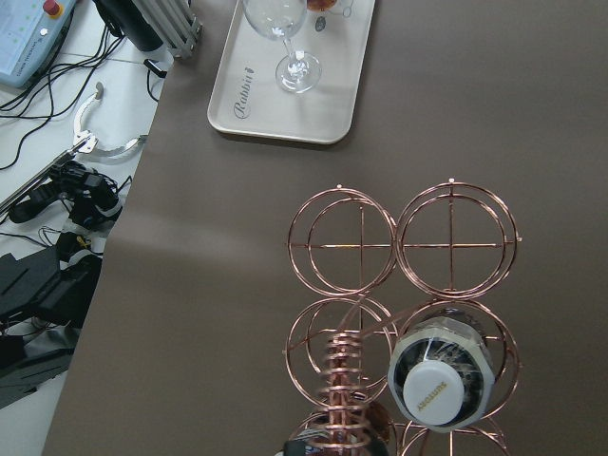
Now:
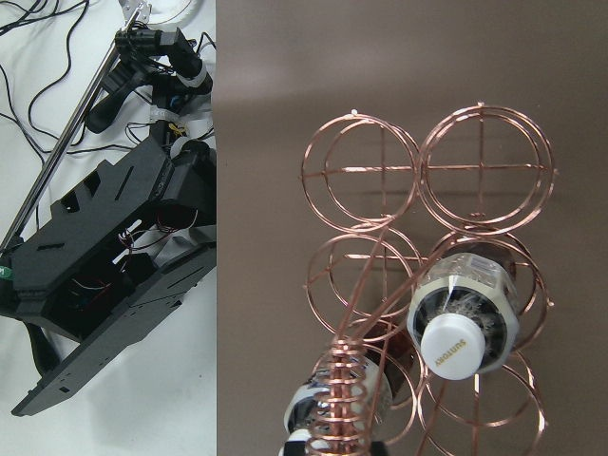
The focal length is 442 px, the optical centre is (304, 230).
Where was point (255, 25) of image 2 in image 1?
[159, 191]
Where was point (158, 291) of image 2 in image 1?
[9, 381]
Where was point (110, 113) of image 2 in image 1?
[34, 211]
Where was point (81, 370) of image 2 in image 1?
out of view
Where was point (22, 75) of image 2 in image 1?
out of view
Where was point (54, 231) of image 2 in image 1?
out of view
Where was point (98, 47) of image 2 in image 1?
[44, 156]
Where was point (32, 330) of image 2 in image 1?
out of view
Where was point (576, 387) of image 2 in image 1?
out of view
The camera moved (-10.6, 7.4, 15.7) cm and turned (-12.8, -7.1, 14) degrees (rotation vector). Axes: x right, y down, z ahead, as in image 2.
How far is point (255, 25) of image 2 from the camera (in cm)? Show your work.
Same point in image 1: (159, 191)
Lens distortion: small
Without the rotation = (159, 191) rotated by (12.8, 7.1, -14) degrees = (196, 122)
Parallax in y = 122 − 25 = 97 px
Pixels from centre = 122 − 230 = -108 px
Depth = (focal length × move down − pixels from centre × move ahead) ÷ parallax = (442 × 7.4 − (-108) × 15.7) ÷ 97 = (3270.8 − (-1695.6)) ÷ 97 = 4966.4 ÷ 97 = 51.2 cm
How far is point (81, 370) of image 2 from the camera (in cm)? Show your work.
Same point in image 1: out of view, so can't triangulate
Depth by eye ≈ 60.3 cm
